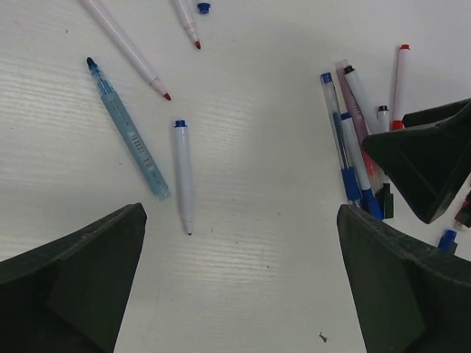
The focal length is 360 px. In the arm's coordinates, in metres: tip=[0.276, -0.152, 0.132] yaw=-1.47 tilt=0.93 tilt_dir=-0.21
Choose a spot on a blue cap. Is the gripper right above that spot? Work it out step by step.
Blue cap: at (202, 6)
Spot straight below the gripper: (184, 191)
Offset right in the image ≈ 0.012 m
Offset up in the image ≈ 0.133 m
Image right, in the arm's axes = (cos(yaw), sin(yaw)) = (cos(-1.47), sin(-1.47)) = (0.101, -0.995)
Image up, in the arm's axes = (-sin(yaw), cos(yaw)) = (0.995, 0.101)
Move = offset right × image right + offset up × image up = 0.012 × (0.101, -0.995) + 0.133 × (0.995, 0.101) = (0.134, 0.001) m
New position = tip + move = (0.276, -0.152) + (0.134, 0.001) = (0.410, -0.151) m
Distance to move = √(0.134² + 0.001²) = 0.134 m
Lined up (within 0.02 m)? 0.134 ≥ 0.02, so no
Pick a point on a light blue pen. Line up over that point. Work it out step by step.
Light blue pen: at (110, 97)
Spot straight below the gripper: (184, 191)
Offset right in the image ≈ -0.050 m
Offset up in the image ≈ 0.064 m
Image right, in the arm's axes = (cos(yaw), sin(yaw)) = (cos(-1.47), sin(-1.47)) = (0.101, -0.995)
Image up, in the arm's axes = (-sin(yaw), cos(yaw)) = (0.995, 0.101)
Move = offset right × image right + offset up × image up = -0.050 × (0.101, -0.995) + 0.064 × (0.995, 0.101) = (0.059, 0.056) m
New position = tip + move = (0.276, -0.152) + (0.059, 0.056) = (0.335, -0.096) m
Distance to move = √(0.059² + 0.056²) = 0.081 m
Lined up before the move (within 0.02 m)? 0.081 ≥ 0.02, so no
